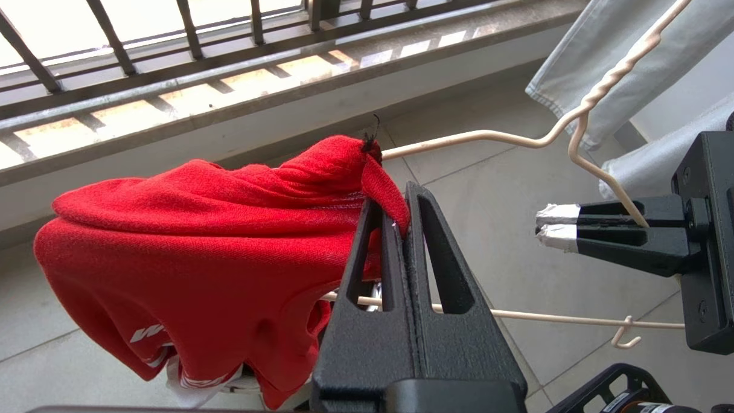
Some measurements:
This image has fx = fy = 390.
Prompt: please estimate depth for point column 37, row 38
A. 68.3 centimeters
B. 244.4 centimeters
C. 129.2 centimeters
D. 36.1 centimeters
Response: A

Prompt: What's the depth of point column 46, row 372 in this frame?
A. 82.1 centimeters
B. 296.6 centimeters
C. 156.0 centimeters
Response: A

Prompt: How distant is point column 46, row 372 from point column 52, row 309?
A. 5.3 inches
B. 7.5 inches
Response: A

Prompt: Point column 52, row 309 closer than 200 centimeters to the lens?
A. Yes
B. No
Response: A

